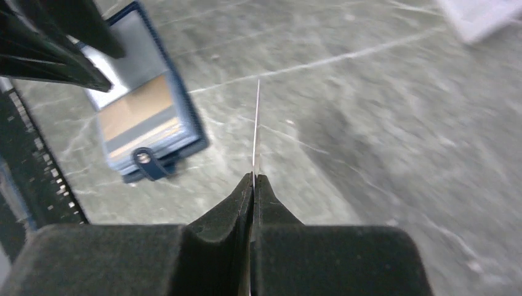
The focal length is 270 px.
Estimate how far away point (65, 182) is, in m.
0.307
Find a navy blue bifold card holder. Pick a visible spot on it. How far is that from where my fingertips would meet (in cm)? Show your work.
Where the fingertips would meet: at (255, 180), depth ≈ 14.9 cm
Navy blue bifold card holder: at (149, 123), depth ≈ 25.9 cm
Ahead = object depth − fingertip depth = 25.9 − 14.9 = 11.0 cm
Right of the fingertips ≈ -10.8 cm
Down from the fingertips ≈ -4.2 cm
Distance = √(ahead² + right² + down²) = √(11.0² + (-10.8)² + (-4.2)²) = 16.0 cm
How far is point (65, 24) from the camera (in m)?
0.231
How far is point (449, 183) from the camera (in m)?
0.228
